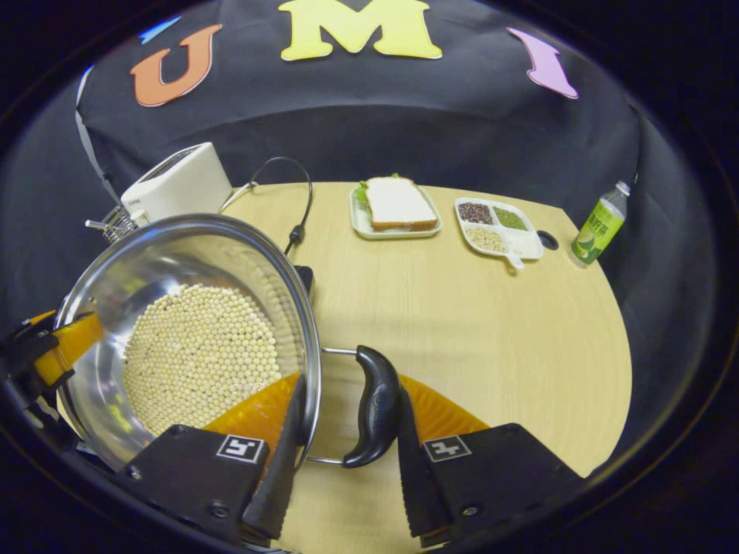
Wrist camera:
Q: I want to know how far the surface at column 448, row 336 is from the camera.
[A] 55.6 cm
[B] 28.6 cm
A: [B] 28.6 cm
Q: Compute the norm of the vector from the surface at column 198, row 320 to the surface at column 448, row 336.
[A] 27.9 cm
[B] 58.3 cm
A: [A] 27.9 cm
Q: I'm wondering how far the surface at column 271, row 336 is from the surface at column 382, row 140.
[A] 54.5 cm
[B] 26.4 cm
A: [A] 54.5 cm
Q: How far off is the surface at column 299, row 315 from the surface at column 514, row 337?
[A] 17.8 cm
[B] 7.0 cm
[C] 28.4 cm
[D] 11.2 cm
A: [C] 28.4 cm
